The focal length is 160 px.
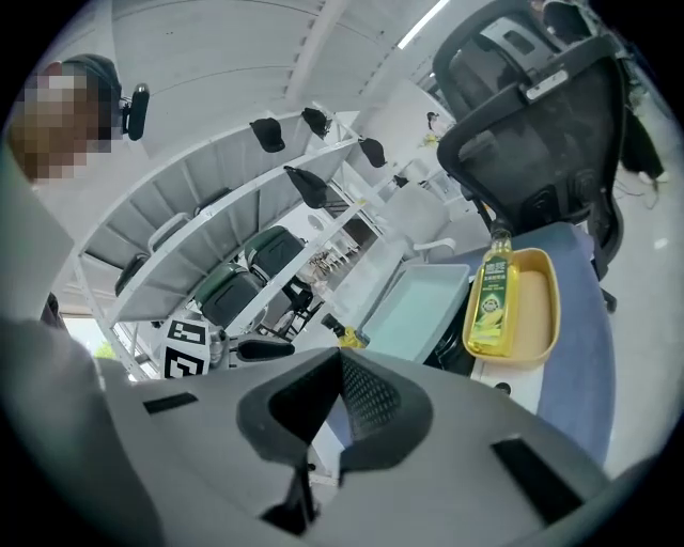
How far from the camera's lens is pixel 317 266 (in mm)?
4208

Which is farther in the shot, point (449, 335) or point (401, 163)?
point (401, 163)

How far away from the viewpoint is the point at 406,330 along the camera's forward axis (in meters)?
0.306

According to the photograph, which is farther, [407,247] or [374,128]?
[374,128]

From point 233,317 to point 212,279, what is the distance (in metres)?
0.202

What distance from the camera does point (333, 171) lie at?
1.444 metres

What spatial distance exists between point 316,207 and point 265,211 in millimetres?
470

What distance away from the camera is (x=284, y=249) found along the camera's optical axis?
0.822 m

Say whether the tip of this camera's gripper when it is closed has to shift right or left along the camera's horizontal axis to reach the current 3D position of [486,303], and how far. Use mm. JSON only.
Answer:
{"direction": "right", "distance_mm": 186}

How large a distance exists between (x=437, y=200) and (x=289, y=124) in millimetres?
1278

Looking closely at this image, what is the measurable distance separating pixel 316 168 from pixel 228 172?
2.148 feet

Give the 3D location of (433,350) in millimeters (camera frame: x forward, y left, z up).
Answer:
(233, -151, -136)

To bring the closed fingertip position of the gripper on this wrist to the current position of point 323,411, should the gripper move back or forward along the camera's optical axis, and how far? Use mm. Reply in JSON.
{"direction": "back", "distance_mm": 29}

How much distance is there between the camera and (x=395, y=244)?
116.0cm

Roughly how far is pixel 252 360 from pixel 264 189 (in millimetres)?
854

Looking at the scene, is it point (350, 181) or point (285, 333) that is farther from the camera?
point (350, 181)

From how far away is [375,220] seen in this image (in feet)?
5.737

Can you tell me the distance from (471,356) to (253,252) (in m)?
0.857

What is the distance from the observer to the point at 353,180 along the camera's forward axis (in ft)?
5.292

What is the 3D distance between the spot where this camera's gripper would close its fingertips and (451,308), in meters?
0.206

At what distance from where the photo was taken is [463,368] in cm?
17.4

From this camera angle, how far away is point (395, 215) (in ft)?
3.417

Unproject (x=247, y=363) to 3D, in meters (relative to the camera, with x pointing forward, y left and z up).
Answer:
(0.194, 0.138, -0.136)

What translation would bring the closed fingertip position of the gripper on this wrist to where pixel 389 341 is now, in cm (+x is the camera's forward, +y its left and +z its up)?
(20.8, -10.4, -9.7)

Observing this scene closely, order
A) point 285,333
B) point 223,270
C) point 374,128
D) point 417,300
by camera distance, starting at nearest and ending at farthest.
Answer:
1. point 417,300
2. point 223,270
3. point 285,333
4. point 374,128

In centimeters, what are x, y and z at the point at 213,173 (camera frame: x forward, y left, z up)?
(80.6, 86.5, 64.1)

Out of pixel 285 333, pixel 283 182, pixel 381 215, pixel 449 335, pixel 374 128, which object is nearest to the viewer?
pixel 449 335
